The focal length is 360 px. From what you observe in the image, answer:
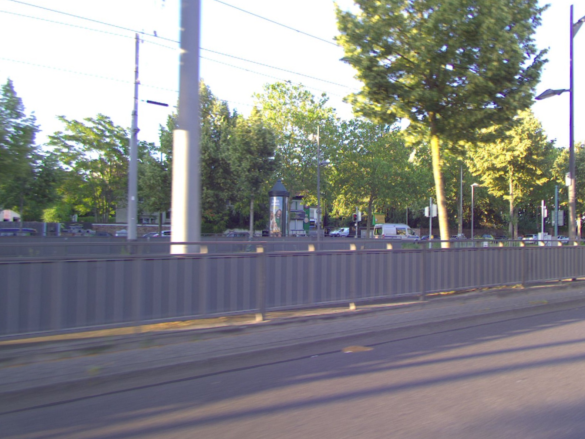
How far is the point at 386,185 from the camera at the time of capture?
1415 inches

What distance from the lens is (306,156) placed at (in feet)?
103

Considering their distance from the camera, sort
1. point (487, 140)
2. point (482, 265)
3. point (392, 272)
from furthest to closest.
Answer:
point (487, 140)
point (482, 265)
point (392, 272)

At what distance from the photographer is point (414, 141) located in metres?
8.60

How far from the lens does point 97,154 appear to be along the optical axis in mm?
40462

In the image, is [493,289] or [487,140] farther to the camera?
[487,140]

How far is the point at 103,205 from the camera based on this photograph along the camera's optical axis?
4641 cm

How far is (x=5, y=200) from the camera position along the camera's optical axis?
78.3 feet

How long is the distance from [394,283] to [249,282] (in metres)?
2.41

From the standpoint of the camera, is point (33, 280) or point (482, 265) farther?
point (482, 265)

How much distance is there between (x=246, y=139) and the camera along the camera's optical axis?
16919 mm

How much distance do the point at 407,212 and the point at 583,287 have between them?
5557cm

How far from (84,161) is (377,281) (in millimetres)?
40020

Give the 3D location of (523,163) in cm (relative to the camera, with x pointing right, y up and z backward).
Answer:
(1661, 391, -2525)

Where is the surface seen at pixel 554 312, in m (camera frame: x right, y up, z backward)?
(4.62, -1.57, -6.13)

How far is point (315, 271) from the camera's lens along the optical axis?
502 centimetres

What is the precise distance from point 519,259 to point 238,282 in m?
5.87

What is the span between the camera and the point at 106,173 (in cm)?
4133

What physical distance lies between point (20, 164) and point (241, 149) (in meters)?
8.31

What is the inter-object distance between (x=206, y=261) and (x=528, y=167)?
94.4 feet

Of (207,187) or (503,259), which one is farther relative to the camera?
(207,187)

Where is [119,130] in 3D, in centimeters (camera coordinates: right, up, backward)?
(-1958, 971, -4298)

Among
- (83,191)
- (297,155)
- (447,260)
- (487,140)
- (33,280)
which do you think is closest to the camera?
(33,280)
